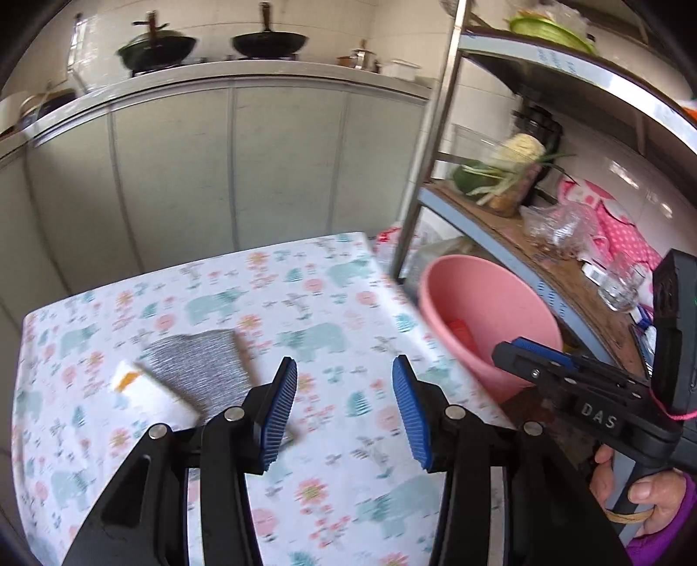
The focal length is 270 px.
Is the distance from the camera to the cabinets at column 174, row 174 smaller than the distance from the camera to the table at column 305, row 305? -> No.
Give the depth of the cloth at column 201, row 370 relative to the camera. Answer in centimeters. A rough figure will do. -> Its depth is about 20cm.
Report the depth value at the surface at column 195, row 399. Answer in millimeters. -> The camera is 176mm from the surface at column 195, row 399.
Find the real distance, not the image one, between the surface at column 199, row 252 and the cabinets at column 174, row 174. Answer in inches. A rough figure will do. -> It's about 13in.
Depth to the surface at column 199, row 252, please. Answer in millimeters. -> Somewhere near 890mm.
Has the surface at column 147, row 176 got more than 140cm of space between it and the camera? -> No.
